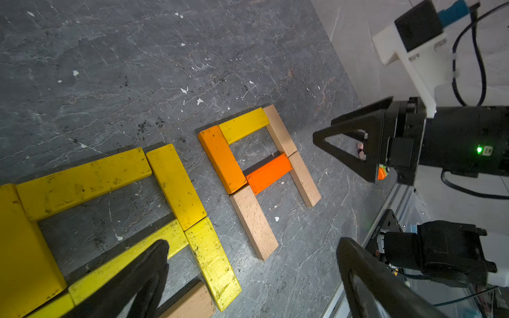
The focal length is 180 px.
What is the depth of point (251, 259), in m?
0.24
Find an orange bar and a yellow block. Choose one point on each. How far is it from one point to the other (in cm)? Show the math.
Orange bar: at (266, 176), depth ≈ 26.8 cm
Yellow block: at (205, 245), depth ≈ 19.8 cm
Difference in the image plane ≈ 9.6 cm
Depth difference = 26.8 - 19.8 = 7.0 cm
Straight-line distance = sqrt(difference in the image plane^2 + depth difference^2) = sqrt(9.6^2 + 7.0^2) = 11.9 cm
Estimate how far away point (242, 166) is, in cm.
26.9
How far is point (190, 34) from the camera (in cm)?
28.6
